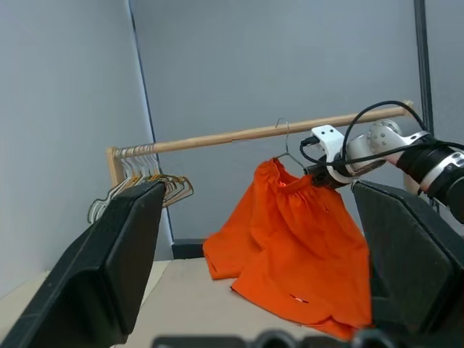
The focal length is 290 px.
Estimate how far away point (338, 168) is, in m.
0.461
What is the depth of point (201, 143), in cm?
74.0
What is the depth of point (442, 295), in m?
0.062
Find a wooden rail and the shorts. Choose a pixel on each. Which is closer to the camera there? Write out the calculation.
Wooden rail: pixel (240, 135), depth ≈ 64.6 cm
Shorts: pixel (290, 247), depth ≈ 57.5 cm
Depths: 57.5 < 64.6
Answer: shorts
